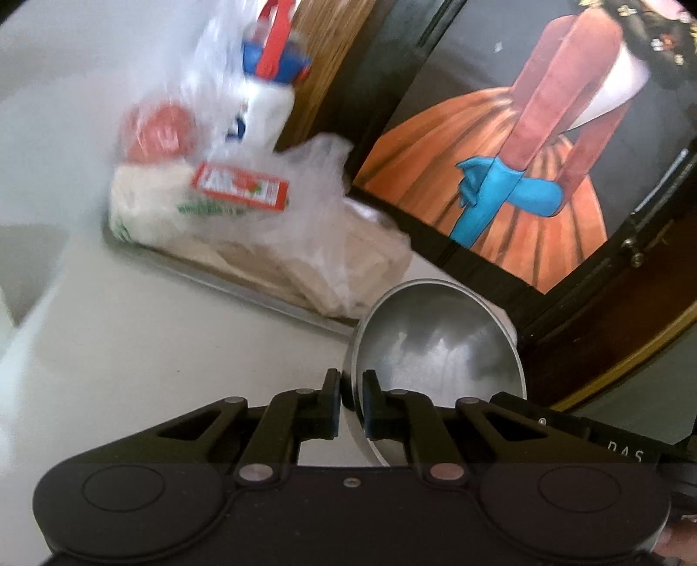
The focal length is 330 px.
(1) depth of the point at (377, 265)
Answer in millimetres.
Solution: about 295 millimetres
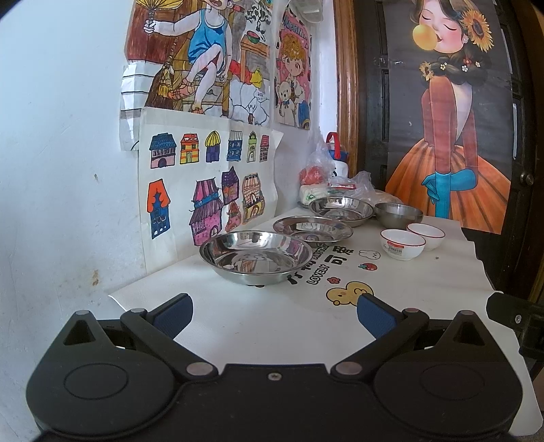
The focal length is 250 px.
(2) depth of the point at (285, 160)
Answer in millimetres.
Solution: about 669 millimetres
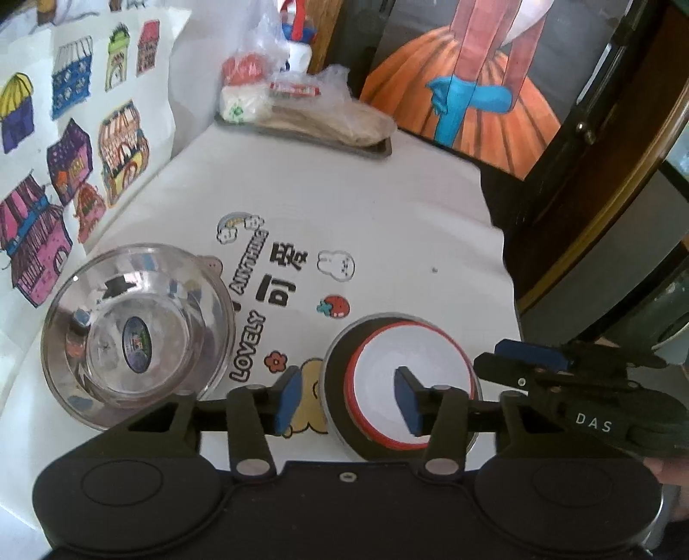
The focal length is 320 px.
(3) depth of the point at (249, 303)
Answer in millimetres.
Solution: about 280 millimetres
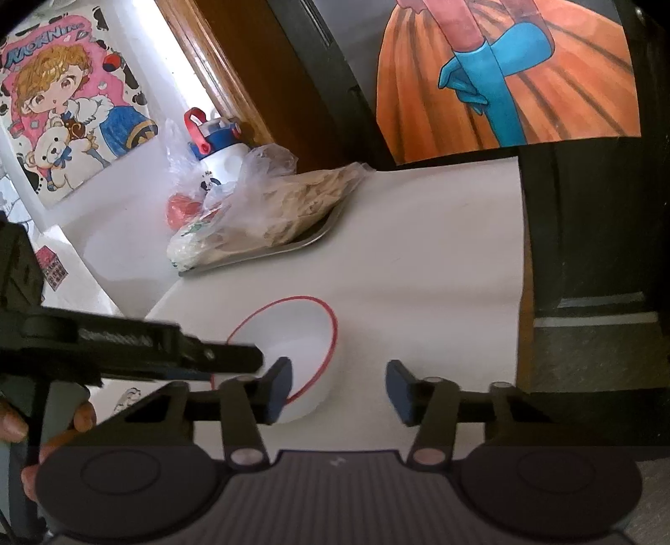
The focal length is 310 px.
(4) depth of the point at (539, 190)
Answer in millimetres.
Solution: about 565 millimetres
